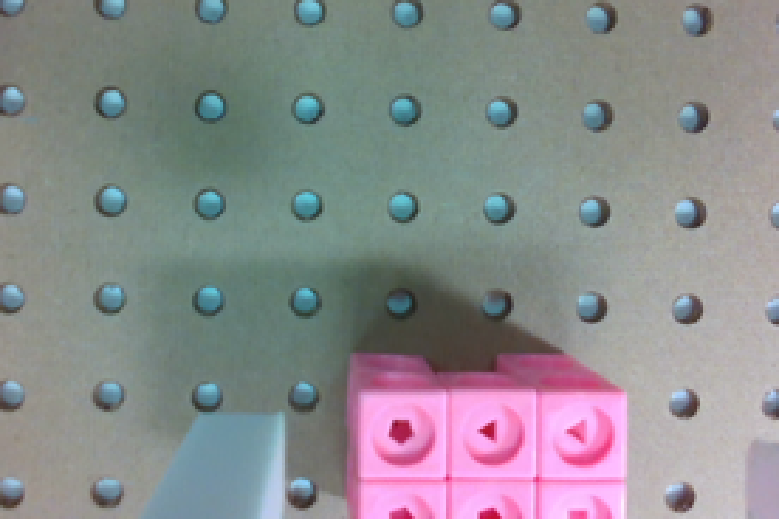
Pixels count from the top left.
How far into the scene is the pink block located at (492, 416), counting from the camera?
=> The camera is 19.1 centimeters from the pink block located at (492, 416).
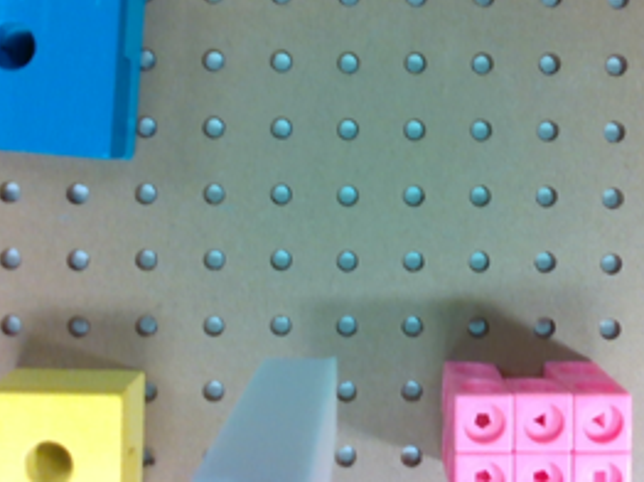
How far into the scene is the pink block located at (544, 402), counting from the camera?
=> The camera is 25.3 centimeters from the pink block located at (544, 402).
